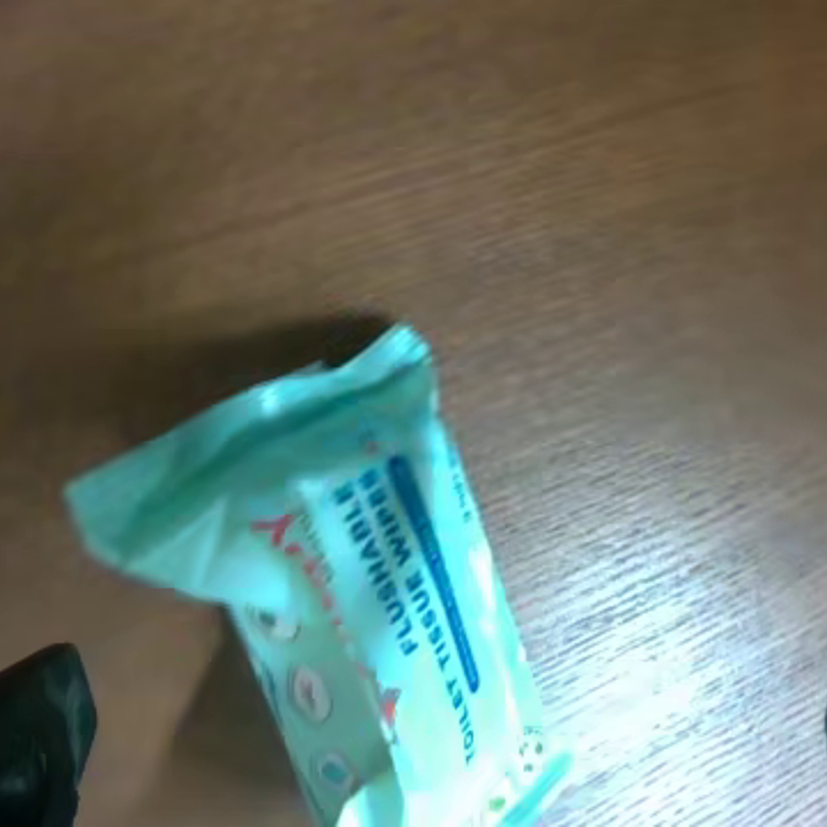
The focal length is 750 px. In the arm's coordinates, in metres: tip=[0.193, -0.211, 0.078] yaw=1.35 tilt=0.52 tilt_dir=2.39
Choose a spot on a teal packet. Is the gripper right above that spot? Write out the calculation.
Teal packet: at (292, 508)
Spot straight below the gripper: (399, 611)
Error right in the image ≈ -0.018 m
Error up in the image ≈ 0.018 m
Image right, in the arm's axes = (cos(yaw), sin(yaw)) = (cos(1.35), sin(1.35)) = (0.219, 0.976)
Image up, in the arm's axes = (-sin(yaw), cos(yaw)) = (-0.976, 0.219)
Move = error right * image right + error up * image up = -0.018 * (0.219, 0.976) + 0.018 * (-0.976, 0.219) = (-0.022, -0.014) m
Target = tip + move = (0.193, -0.211) + (-0.022, -0.014) = (0.171, -0.225) m
Length of the move = sqrt((-0.022)^2 + (-0.014)^2) = 0.026 m
Lined up (within 0.02 m)? 0.026 >= 0.02, so no
